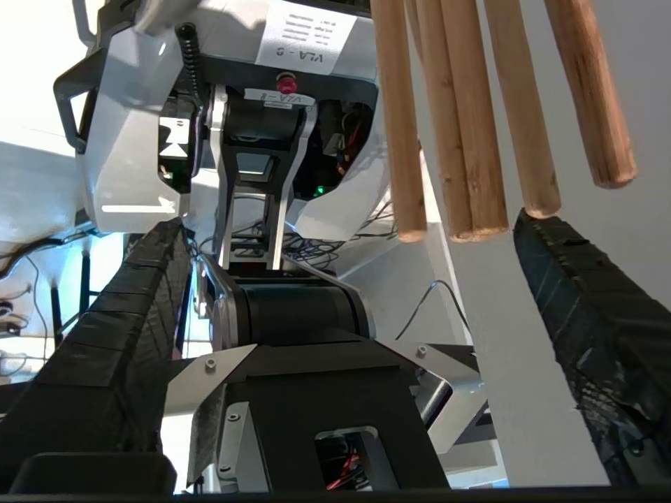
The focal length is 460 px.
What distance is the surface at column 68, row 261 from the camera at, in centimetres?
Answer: roughly 156.7 centimetres
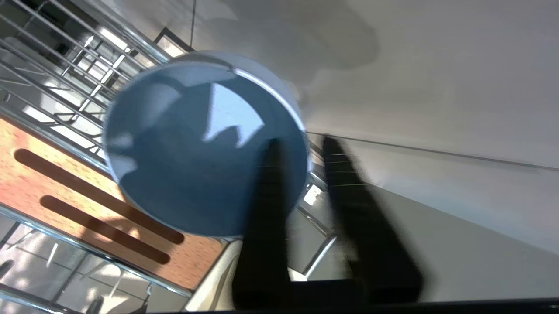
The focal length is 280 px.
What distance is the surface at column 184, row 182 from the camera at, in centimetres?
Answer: roughly 18.6 centimetres
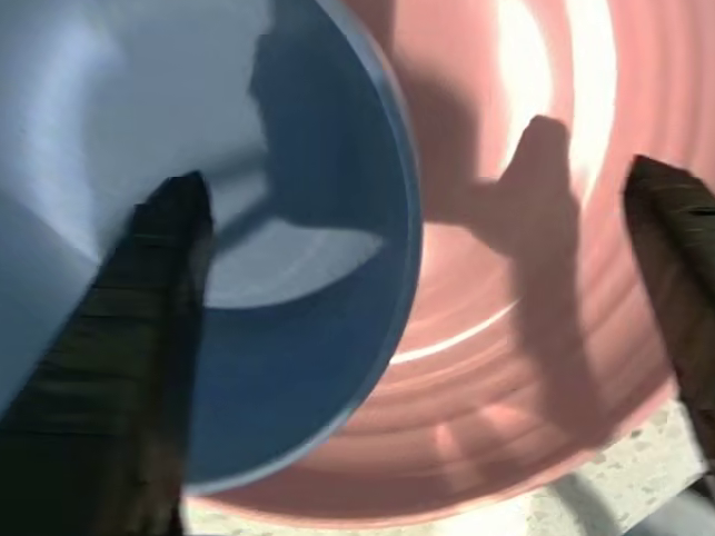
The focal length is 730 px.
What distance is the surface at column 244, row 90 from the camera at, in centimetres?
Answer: roughly 16.7 centimetres
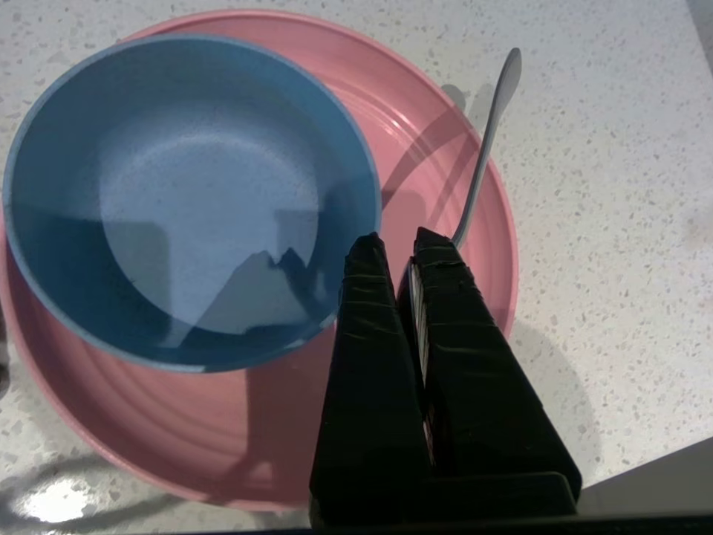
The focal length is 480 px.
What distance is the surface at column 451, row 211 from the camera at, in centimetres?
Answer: roughly 23.2 centimetres
